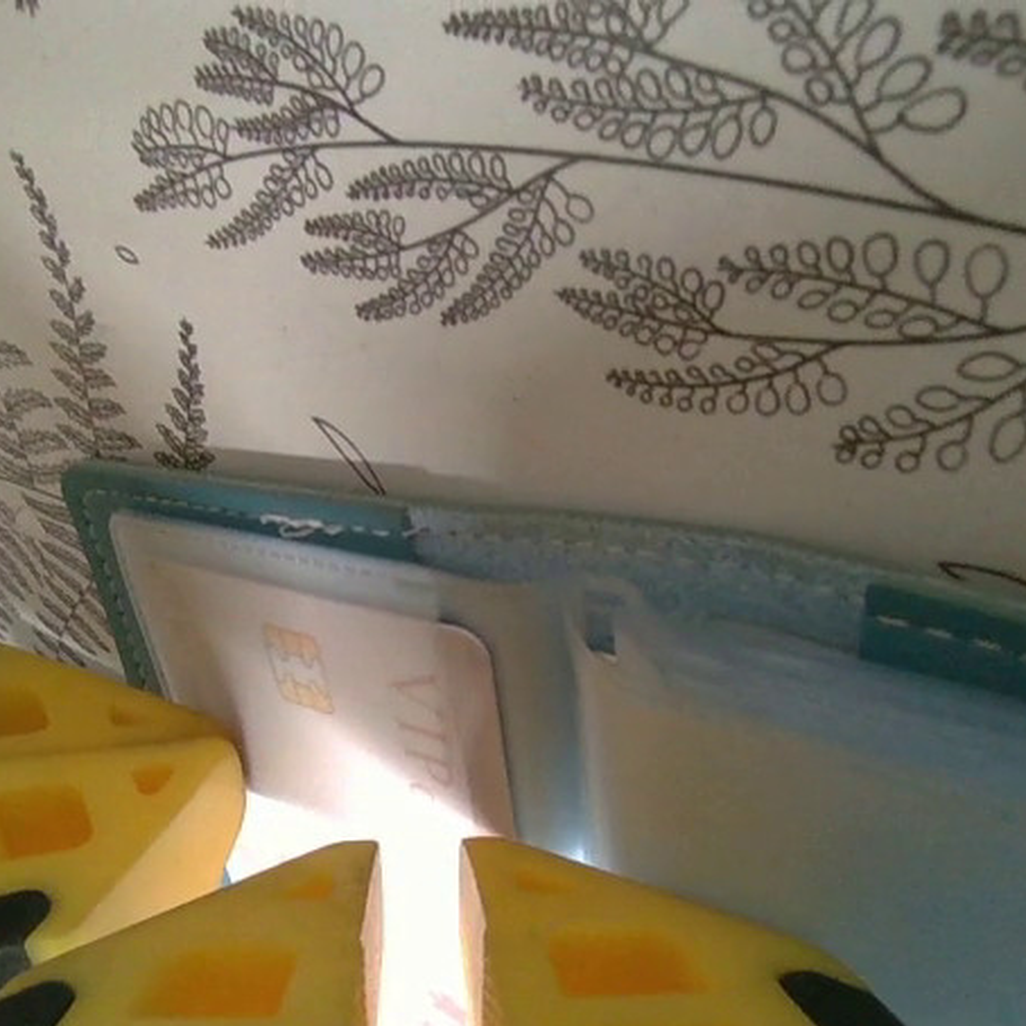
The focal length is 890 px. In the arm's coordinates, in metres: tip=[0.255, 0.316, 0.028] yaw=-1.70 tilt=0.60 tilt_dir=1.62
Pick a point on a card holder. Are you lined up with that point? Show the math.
Card holder: pixel (737, 728)
Going straight down, the gripper lands at: (470, 815)
Offset right in the picture ~ 0.025 m
Offset up in the picture ~ 0.025 m
Picture right, in the arm's axes = (cos(yaw), sin(yaw)) = (cos(-1.70), sin(-1.70)) = (-0.129, -0.992)
Picture up, in the arm's axes = (-sin(yaw), cos(yaw)) = (0.992, -0.129)
Move = offset right * picture right + offset up * picture up = 0.025 * (-0.129, -0.992) + 0.025 * (0.992, -0.129) = (0.022, -0.028) m
New position = tip + move = (0.255, 0.316) + (0.022, -0.028) = (0.277, 0.288) m
Length of the move = sqrt(0.022**2 + (-0.028)**2) = 0.036 m
Lined up (within 0.02 m)? 0.036 >= 0.02, so no
